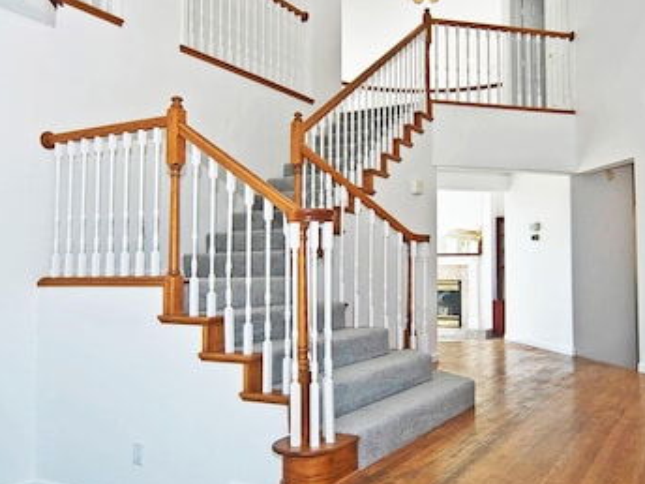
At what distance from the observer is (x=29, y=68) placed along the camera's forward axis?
392 cm

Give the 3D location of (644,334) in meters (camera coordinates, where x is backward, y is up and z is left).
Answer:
(-6.02, -0.90, -3.13)

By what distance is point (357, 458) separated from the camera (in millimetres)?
2949

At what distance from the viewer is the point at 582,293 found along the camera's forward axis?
719 centimetres

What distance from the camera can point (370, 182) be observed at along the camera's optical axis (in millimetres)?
6013

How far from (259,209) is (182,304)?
87.5 inches

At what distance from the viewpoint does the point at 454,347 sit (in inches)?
312

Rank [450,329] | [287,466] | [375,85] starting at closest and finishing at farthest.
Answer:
[287,466] < [375,85] < [450,329]

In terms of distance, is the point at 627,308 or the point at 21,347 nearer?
the point at 21,347

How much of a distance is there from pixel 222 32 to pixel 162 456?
3832mm

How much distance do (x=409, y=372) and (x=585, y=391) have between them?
1901mm

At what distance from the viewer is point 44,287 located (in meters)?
3.84

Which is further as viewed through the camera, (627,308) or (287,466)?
(627,308)

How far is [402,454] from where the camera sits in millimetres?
3225

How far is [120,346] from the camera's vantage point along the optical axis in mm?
3468

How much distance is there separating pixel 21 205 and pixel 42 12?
1107 mm

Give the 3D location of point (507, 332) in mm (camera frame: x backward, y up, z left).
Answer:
(-8953, -1285, -2625)

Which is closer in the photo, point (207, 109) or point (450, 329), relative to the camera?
point (207, 109)

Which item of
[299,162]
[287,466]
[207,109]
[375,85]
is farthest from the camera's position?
[375,85]

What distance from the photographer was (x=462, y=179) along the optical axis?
9.07 m

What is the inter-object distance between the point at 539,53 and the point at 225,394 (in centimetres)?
622

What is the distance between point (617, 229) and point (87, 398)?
572cm

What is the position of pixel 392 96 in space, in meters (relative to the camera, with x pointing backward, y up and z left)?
(-6.50, 1.48, -0.73)
